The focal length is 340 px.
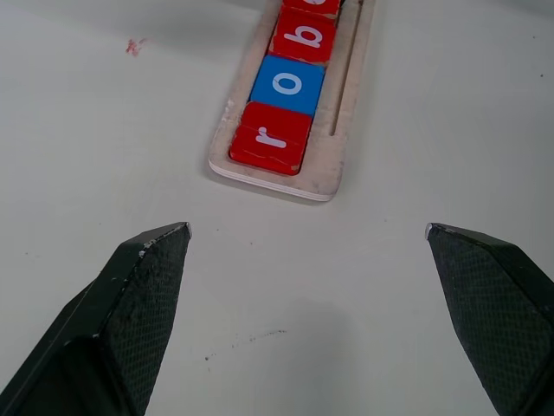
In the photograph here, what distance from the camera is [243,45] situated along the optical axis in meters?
0.18

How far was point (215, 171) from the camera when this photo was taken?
0.15m

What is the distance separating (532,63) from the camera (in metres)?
0.20

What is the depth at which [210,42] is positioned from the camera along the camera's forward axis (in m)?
0.18

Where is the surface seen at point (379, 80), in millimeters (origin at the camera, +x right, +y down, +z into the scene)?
(54, -67, 178)

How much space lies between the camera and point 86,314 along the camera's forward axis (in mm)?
60

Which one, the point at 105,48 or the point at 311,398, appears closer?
the point at 311,398

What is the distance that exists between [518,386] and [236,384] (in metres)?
0.09

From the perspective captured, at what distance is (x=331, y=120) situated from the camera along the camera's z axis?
163 mm

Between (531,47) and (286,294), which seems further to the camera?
(531,47)

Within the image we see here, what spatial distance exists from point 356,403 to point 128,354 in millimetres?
88

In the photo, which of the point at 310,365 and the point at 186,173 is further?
the point at 186,173

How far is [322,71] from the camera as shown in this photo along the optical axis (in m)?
0.17

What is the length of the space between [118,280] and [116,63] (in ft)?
0.45

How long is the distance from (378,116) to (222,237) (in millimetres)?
98

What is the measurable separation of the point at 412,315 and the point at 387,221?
40mm

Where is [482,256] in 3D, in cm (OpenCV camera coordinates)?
(4.5, 1.1, 7.5)

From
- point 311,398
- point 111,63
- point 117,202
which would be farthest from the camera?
point 111,63

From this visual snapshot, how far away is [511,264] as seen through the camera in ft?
0.23

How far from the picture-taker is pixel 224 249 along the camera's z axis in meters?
0.14

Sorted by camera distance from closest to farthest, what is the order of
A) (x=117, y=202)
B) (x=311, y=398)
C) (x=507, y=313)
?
(x=507, y=313) < (x=311, y=398) < (x=117, y=202)

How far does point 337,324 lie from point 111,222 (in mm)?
97

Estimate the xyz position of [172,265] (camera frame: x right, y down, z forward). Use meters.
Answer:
(-0.027, 0.015, 0.088)
